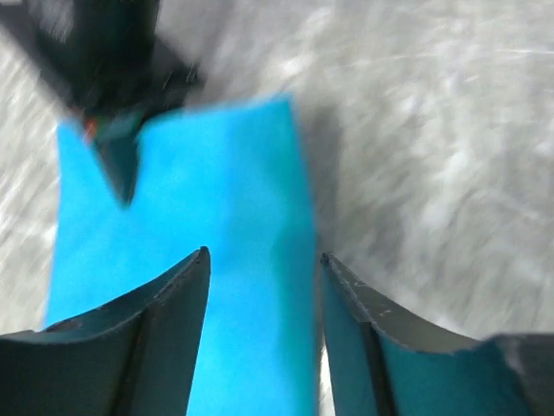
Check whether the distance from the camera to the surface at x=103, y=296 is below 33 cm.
yes
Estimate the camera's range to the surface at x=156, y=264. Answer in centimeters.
I'd say 24.4 cm.
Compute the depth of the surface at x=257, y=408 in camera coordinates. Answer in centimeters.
20.9 cm.
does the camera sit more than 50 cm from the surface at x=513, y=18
no
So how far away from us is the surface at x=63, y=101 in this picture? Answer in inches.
The camera is 6.9 in from the surface at x=63, y=101.
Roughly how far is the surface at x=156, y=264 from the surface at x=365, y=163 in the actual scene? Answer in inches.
About 5.9 in apart.
